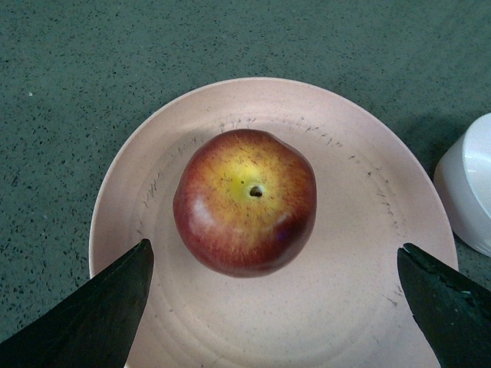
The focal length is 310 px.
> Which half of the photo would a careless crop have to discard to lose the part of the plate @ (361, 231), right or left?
Right.
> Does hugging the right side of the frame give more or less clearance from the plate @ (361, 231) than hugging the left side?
Less.
